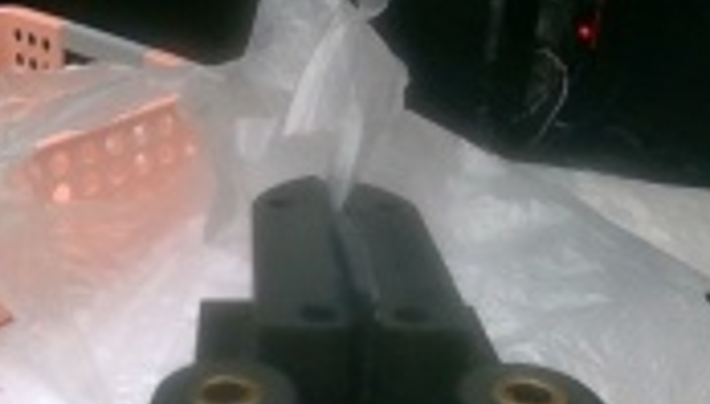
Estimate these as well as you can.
Q: From where this photo was taken, how far away is the point at x=667, y=14? Give it in metres. Leave out the unit.
A: 1.88
Q: From where this photo was taken, how far away is the point at x=695, y=161? Give it in metres. Leave out the unit.
A: 1.88
Q: From where this photo was taken, how far away is the point at x=626, y=108? Give it in metres. Leave out the unit.
A: 2.01
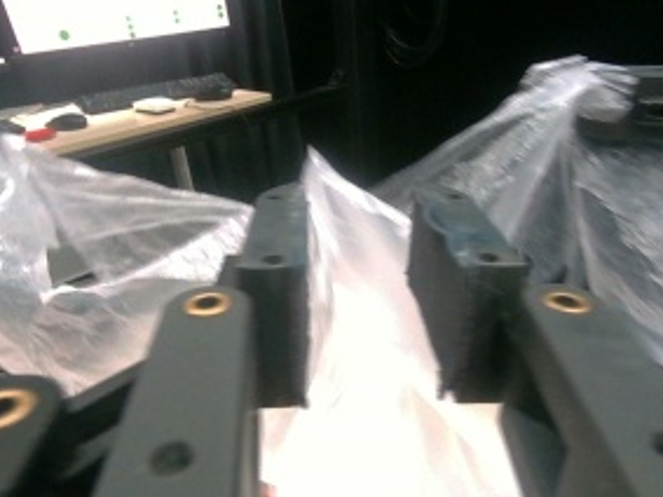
Q: From where this photo was taken, how far away is the point at x=76, y=3? Give it in metres. Leave out the unit.
A: 1.32
Q: From where this photo was taken, how far away is the point at x=298, y=55? Give it in metres. Leave out the unit.
A: 1.64
Q: From where this photo was taken, how far away is the point at x=240, y=31? Give it in metres. Leave out the unit.
A: 1.65
